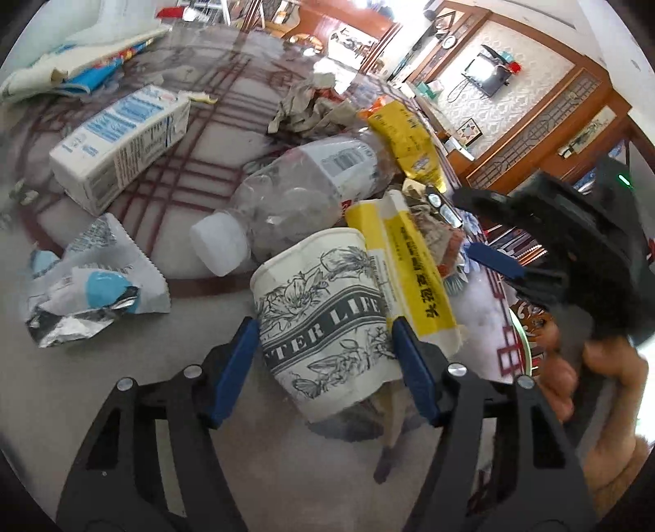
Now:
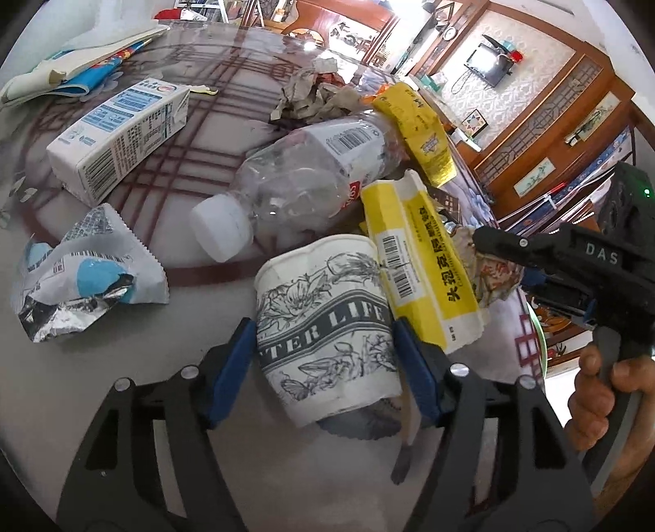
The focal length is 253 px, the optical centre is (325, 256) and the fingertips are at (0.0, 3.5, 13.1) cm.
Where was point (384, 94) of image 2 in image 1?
[379, 111]
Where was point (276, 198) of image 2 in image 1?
[272, 217]
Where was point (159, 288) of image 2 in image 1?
[161, 299]
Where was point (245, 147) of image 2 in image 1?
[242, 160]
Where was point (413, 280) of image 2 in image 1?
[390, 299]
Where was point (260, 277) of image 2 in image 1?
[255, 280]
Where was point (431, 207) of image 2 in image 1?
[411, 226]
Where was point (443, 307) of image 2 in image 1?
[420, 326]
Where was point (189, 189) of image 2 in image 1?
[189, 201]
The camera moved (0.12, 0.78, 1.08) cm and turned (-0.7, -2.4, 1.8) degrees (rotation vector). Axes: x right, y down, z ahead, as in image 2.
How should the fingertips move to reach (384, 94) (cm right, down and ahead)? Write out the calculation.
Same point in image 1: (379, 111)
Lens distortion: too large to triangulate
Depth by eye ~ 17.9 cm
Right of the camera ~ 5.0 cm
Down from the camera ~ -13.8 cm
Offset = (right, down, depth) - fingertips = (5.0, -13.8, 17.9) - (0.0, 3.5, 13.1) = (5.0, -17.3, 4.8) cm
If I closed now, would that point be between the fingertips? no
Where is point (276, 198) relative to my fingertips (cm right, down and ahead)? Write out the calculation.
Same point in image 1: (272, 217)
Lens distortion: small
Without the rotation = (272, 217) rotated by (0.7, 2.4, -1.8) degrees = (282, 216)
Disparity in y = 216 - 198 = 18 px
Pixels from centre = 216 - 256 = -40 px
Depth = (focal length * move down - pixels from centre * move ahead) / disparity = (253 * 0.78 - (-40) * 1.08) / 18 = (197.34 - (-43.2)) / 18 = 240.54 / 18 = 13.4 cm
Right of the camera ~ -2.7 cm
Down from the camera ~ -3.2 cm
Offset = (right, down, depth) - fingertips = (-2.7, -3.2, 13.4) - (0.0, 3.5, 13.1) = (-2.7, -6.7, 0.3) cm
If I closed now, would that point be between the fingertips? no
